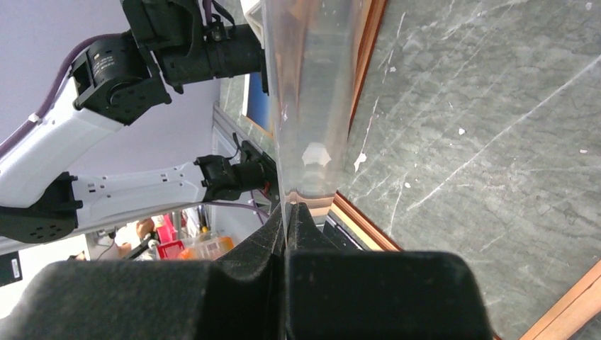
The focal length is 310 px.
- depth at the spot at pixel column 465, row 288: 1.2 in
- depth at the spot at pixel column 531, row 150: 10.6 in
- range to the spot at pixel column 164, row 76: 13.2 in
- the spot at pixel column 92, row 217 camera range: 18.0 in
